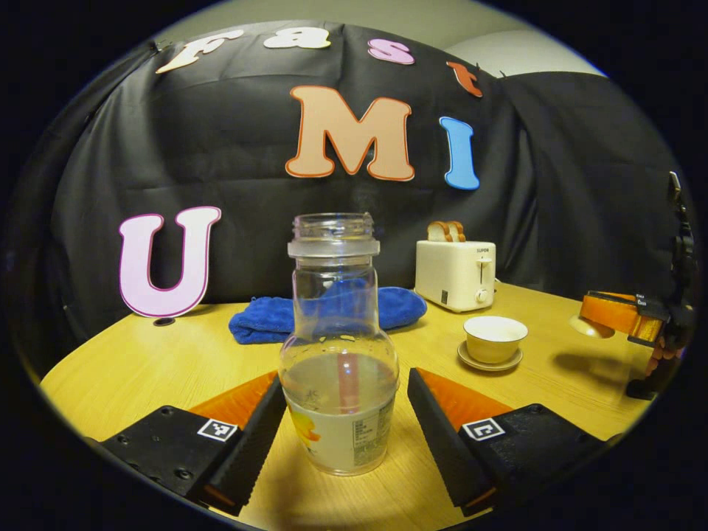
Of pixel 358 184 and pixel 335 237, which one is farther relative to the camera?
pixel 358 184

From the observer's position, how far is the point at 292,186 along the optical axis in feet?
1.760

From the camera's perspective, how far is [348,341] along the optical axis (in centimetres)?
9.6

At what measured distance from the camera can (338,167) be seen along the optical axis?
0.565 metres

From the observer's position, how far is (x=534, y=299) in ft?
1.697

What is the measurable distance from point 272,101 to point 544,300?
0.960 metres

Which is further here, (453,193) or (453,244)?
(453,193)

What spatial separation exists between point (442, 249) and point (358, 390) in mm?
468

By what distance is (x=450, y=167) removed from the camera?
2.134ft

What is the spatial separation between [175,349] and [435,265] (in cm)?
55.9

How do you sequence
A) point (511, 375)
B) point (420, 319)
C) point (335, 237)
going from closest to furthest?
point (335, 237)
point (511, 375)
point (420, 319)

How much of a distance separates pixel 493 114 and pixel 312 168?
76.4cm

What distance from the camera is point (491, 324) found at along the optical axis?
0.274 m

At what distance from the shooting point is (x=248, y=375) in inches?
9.32

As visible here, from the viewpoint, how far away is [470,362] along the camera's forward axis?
23.1 cm

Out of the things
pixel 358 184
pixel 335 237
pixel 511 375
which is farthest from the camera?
pixel 358 184

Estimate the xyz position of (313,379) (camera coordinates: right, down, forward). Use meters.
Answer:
(-0.017, 0.056, 0.090)

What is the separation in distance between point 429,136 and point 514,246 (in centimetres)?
52.6

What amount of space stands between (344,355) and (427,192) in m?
0.672

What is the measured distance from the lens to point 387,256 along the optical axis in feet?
2.177

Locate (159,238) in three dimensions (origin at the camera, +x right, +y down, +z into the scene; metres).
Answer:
(-0.468, -0.078, 0.424)

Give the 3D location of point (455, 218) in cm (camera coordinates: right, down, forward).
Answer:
(32.1, -16.9, 68.5)

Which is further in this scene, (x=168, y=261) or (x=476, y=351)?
(x=168, y=261)
